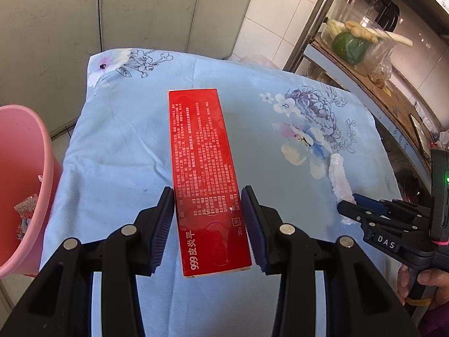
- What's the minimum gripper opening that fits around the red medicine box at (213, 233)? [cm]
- 4.0 centimetres
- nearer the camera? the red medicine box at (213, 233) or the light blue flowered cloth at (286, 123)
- The red medicine box
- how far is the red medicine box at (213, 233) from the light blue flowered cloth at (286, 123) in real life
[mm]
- 216 millimetres
